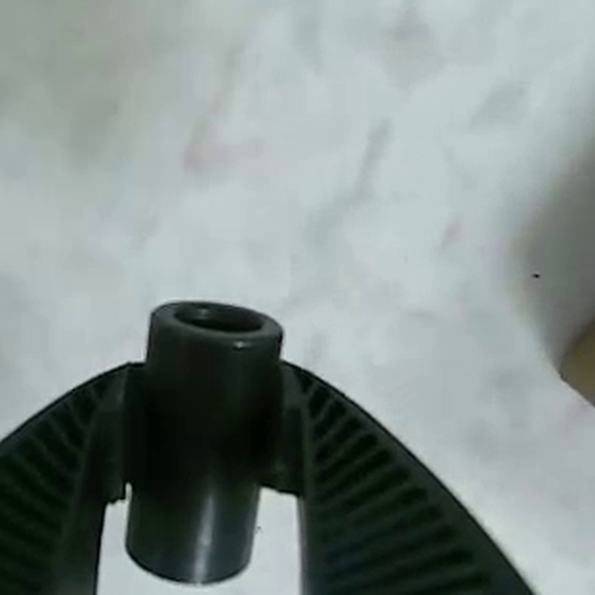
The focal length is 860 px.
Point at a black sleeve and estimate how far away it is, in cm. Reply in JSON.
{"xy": [206, 460], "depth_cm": 12.3}
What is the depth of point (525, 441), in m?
0.195
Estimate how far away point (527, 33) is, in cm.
17.8
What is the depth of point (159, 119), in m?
0.177
